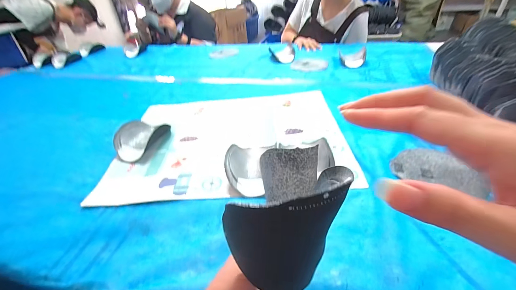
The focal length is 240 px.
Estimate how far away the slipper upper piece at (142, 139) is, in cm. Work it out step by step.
Edge pixels: (125, 162), (166, 124)
True size ≈ 13.8 cm
Size in pixels = √((166 - 125)² + (162 - 124)²) = 56 px
Depth = focal length × true size / size in pixels = 240 × 13.8 / 56 = 59.1 cm
